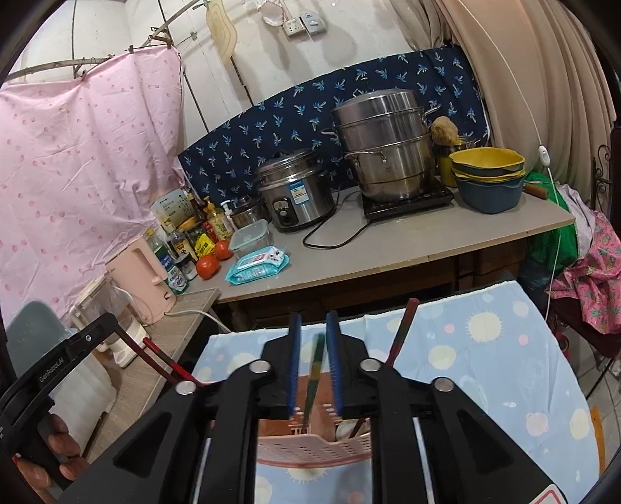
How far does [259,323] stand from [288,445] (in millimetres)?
682

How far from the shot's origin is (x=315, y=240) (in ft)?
2.40

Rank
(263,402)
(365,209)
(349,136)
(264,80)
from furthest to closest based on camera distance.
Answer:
(264,80), (365,209), (349,136), (263,402)

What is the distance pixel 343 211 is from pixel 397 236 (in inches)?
12.15

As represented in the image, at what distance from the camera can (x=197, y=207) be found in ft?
3.30

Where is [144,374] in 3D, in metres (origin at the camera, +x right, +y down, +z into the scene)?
(-0.392, 0.267, 0.413)

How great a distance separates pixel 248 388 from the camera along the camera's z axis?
64 mm

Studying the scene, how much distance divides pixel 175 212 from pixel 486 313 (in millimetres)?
1209

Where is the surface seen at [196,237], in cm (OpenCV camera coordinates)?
(-49.3, -9.9, 94.0)

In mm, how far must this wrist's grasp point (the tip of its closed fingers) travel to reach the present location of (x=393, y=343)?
89

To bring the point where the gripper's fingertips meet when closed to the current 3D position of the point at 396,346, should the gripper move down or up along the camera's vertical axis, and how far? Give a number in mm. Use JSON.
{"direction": "down", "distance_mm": 34}

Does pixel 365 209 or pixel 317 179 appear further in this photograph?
pixel 317 179

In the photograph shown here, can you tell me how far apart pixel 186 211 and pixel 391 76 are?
1.12m

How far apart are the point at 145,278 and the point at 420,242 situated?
29.71 inches

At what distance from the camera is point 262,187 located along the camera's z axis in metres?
0.80

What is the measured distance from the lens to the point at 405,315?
174mm

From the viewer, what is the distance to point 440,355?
0.999 ft

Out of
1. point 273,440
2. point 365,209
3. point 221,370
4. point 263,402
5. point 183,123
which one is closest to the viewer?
point 263,402

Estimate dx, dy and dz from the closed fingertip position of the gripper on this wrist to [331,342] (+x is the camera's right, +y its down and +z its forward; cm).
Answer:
(0.7, -0.3, -3.6)

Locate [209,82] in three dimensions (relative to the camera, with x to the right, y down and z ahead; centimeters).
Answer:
(-52.3, -90.3, 88.8)

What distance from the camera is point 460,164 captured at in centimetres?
50.1

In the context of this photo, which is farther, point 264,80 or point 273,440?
point 264,80

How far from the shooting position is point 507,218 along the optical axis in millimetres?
468

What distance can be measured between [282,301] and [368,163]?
1.602ft

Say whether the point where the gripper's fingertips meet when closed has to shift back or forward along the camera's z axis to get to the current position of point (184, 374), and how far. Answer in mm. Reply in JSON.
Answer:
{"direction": "forward", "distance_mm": 82}

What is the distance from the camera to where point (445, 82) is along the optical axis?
24.69 inches

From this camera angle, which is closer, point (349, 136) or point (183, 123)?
point (349, 136)
